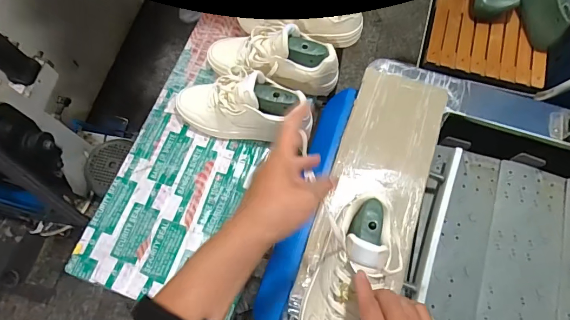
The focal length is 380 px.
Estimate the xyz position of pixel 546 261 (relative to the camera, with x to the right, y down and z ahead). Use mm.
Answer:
(445, 173, 642)

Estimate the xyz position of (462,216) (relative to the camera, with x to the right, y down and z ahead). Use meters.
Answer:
(0.323, 0.103, 0.686)

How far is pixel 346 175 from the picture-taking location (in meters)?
0.662

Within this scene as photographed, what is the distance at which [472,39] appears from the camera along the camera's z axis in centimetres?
91.4

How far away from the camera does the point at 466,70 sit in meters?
0.875

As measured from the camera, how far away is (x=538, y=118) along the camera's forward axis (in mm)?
686

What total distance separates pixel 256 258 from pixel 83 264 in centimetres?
50.2

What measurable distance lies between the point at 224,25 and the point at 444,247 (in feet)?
2.147

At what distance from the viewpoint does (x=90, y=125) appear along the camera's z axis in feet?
4.633

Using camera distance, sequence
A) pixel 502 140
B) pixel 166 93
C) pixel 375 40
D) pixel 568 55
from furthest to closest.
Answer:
1. pixel 375 40
2. pixel 568 55
3. pixel 166 93
4. pixel 502 140

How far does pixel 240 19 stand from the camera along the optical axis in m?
0.823

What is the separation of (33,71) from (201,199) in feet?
1.690

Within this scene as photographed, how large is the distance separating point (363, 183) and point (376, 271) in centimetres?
20.3

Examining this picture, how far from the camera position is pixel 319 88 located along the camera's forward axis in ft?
2.480

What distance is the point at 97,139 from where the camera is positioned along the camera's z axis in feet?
4.146

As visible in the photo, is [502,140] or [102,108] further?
[102,108]

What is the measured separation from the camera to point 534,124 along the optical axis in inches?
26.86

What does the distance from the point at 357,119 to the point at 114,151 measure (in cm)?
66.8

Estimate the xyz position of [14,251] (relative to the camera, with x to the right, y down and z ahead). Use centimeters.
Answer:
(-97.2, 33.0, 135.8)

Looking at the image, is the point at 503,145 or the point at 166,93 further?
the point at 166,93

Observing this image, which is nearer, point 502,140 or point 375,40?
point 502,140

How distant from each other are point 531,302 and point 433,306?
0.514 ft

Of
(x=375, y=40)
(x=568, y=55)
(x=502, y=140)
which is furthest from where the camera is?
(x=375, y=40)
